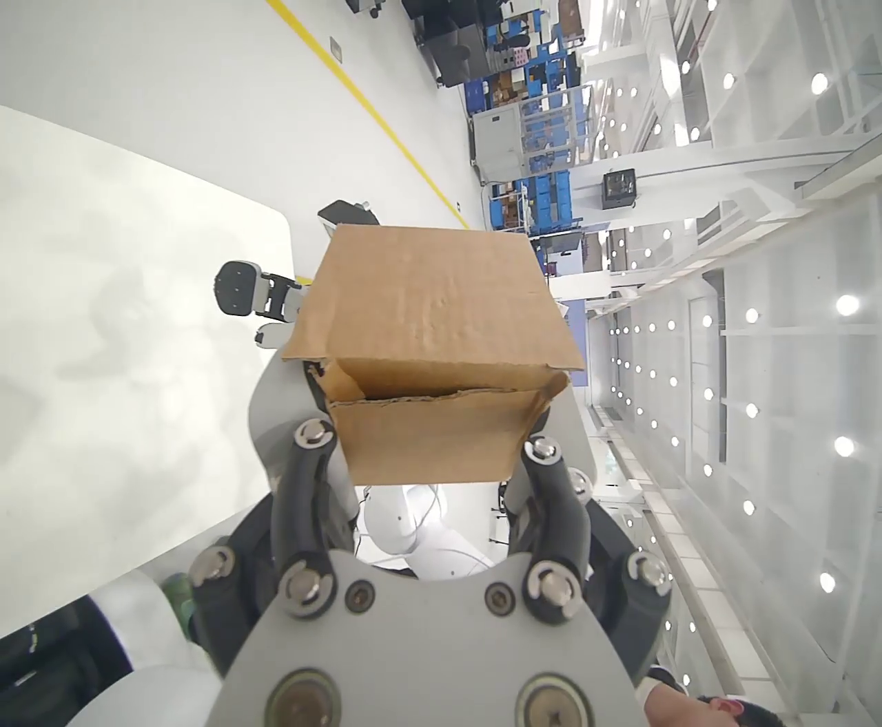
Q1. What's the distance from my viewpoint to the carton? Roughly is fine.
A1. About 4 inches.

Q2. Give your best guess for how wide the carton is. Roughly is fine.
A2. About 3 inches.

